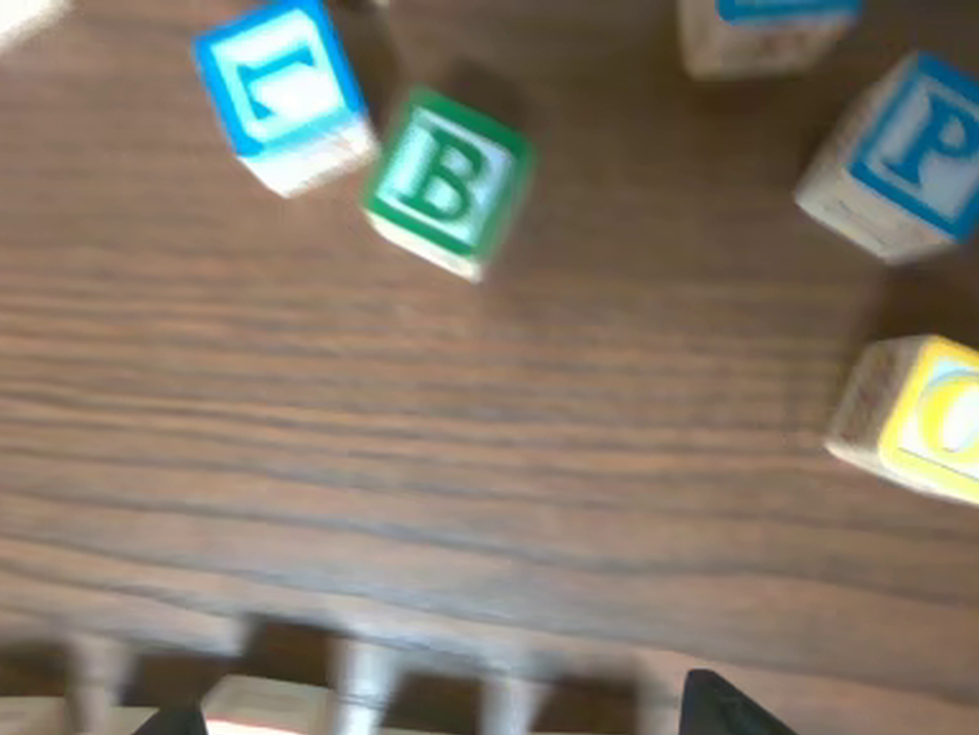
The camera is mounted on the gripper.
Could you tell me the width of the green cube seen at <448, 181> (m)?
0.032
